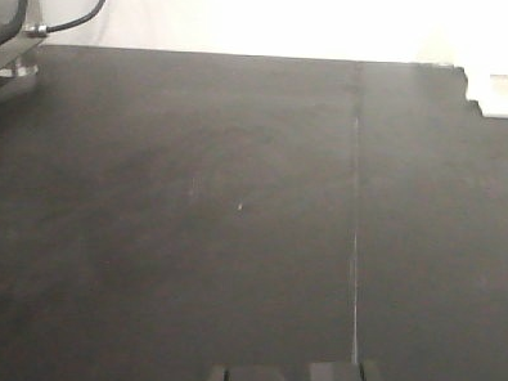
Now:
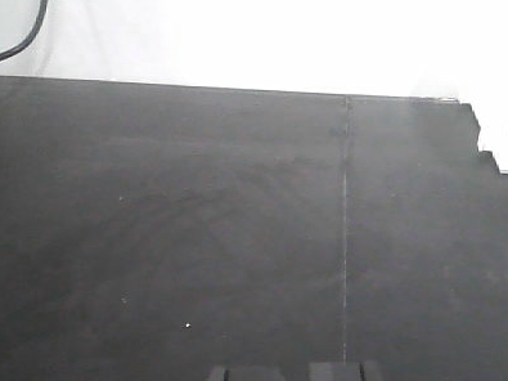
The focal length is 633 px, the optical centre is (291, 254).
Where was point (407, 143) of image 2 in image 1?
[408, 96]
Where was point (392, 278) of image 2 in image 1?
[392, 182]
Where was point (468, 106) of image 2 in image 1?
[461, 69]
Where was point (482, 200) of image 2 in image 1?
[467, 134]
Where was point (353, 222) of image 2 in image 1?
[362, 147]
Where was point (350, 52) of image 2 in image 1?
[362, 24]
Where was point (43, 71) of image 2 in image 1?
[100, 41]
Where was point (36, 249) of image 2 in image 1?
[117, 161]
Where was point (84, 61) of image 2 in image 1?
[135, 32]
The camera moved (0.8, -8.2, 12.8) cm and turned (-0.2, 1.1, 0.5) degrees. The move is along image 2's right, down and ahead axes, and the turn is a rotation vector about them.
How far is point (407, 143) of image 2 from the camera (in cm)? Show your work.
In image 1: (408, 96)
Lens distortion: small
With the camera's turn undone = (408, 96) rotated by (0.2, -1.1, -0.5) degrees = (394, 93)
Shift in y = 93 - 143 = -50 px
Pixels from centre = 93 - 254 = -161 px
Depth = (focal length · move down - pixels from centre · move ahead) / shift = (633 · (-8.2) - (-161) · 12.8) / (-50) = (-5190.6 - (-2060.8)) / (-50) = -3129.8 / (-50) = 62.6 cm
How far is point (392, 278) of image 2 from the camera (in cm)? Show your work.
In image 1: (392, 182)
Lens distortion: small
With the camera's turn undone = (392, 182) rotated by (0.2, -1.1, -0.5) degrees = (379, 179)
Shift in y = 179 - 278 = -99 px
Pixels from centre = 179 - 254 = -75 px
Depth = (focal length · move down - pixels from centre · move ahead) / shift = (633 · (-8.2) - (-75) · 12.8) / (-99) = (-5190.6 - (-960)) / (-99) = -4230.6 / (-99) = 42.7 cm
